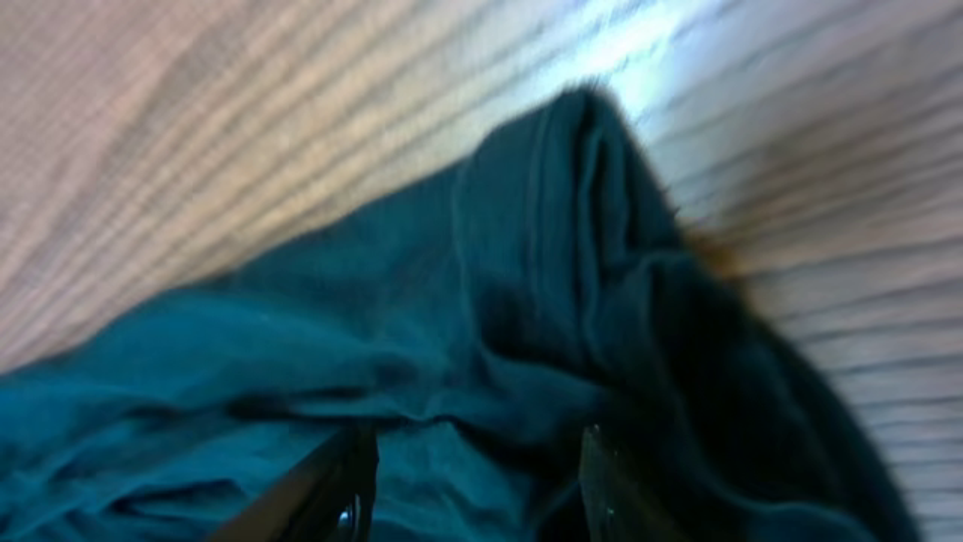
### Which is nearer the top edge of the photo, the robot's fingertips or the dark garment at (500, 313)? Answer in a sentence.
The dark garment at (500, 313) is nearer the top of the photo than the robot's fingertips.

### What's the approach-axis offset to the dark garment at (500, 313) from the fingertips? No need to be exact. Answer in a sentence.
Only counting the approach direction, the dark garment at (500, 313) is forward of the fingertip plane by 0.04 meters.

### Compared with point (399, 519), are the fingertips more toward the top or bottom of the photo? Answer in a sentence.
The fingertips are nearer the top of the photo than point (399, 519).

